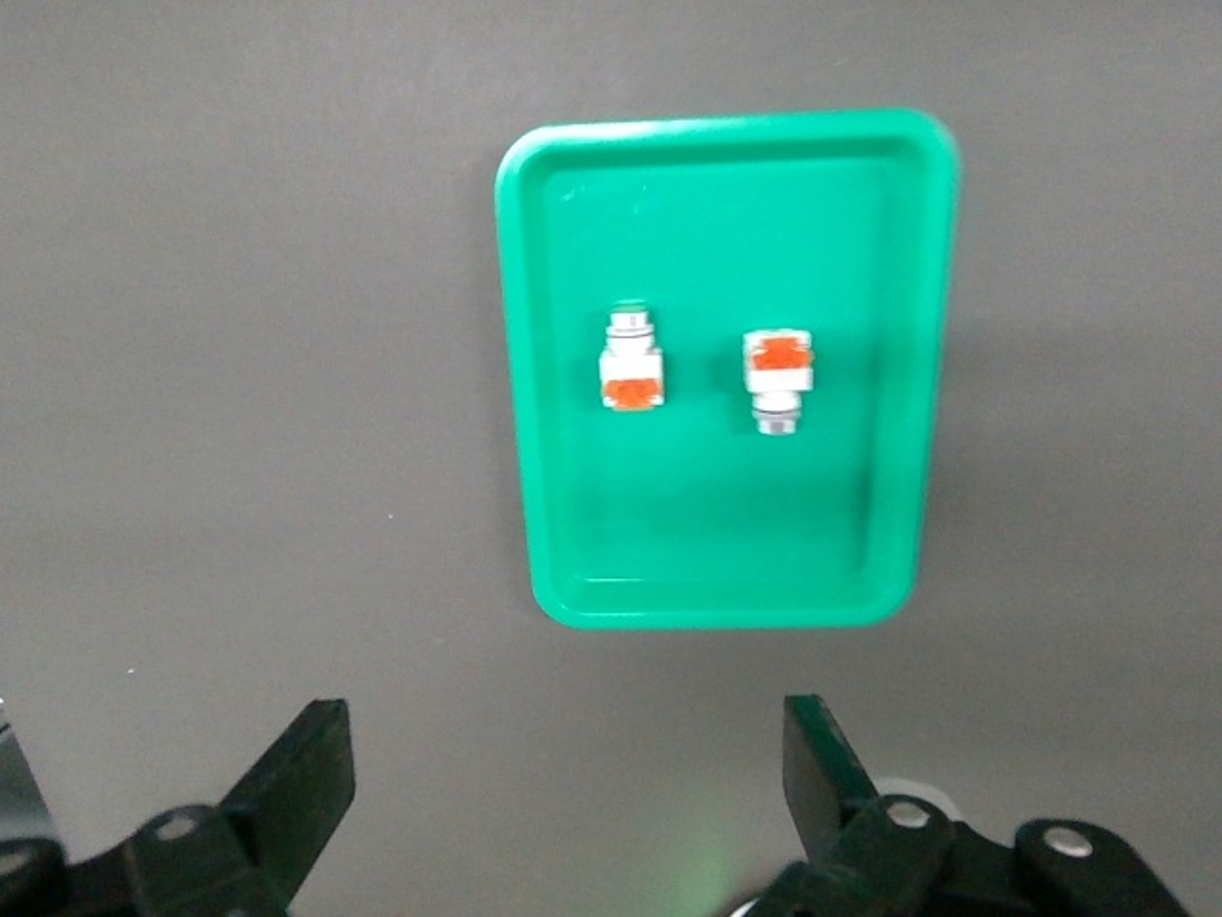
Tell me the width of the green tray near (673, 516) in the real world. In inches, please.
10.4 inches
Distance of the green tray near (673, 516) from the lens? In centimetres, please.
53.0 centimetres
